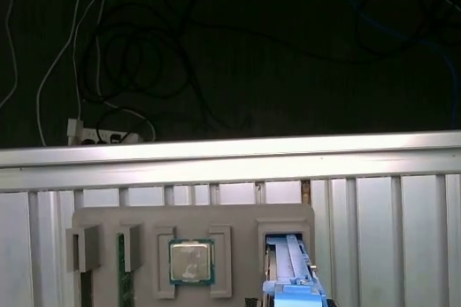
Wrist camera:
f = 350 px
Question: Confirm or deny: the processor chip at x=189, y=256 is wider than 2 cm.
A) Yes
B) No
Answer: A) Yes

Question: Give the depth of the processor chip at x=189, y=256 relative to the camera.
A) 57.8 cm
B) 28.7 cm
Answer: B) 28.7 cm

